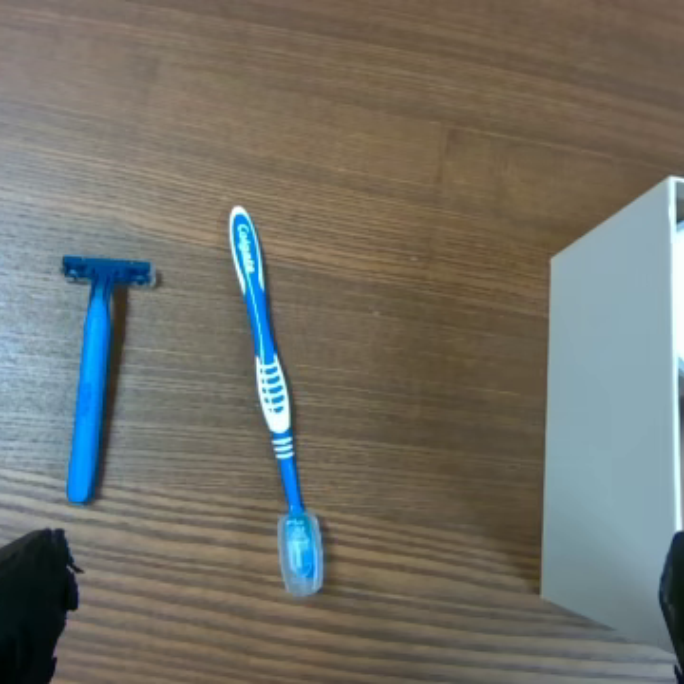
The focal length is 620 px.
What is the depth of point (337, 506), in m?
0.299
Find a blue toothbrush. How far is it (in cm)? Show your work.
Location: (299, 531)
Endpoints: (248, 215), (307, 594)
Apparent size = √((307 − 248)² + (594 − 215)²) = 384 px
Real size ≈ 18.2 cm
Depth = focal length × real size ÷ apparent size = 620 × 18.2 ÷ 384 = 29.4 cm
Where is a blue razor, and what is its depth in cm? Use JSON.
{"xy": [113, 274], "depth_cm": 28.9}
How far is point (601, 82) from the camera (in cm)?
38.4
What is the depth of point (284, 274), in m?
0.317
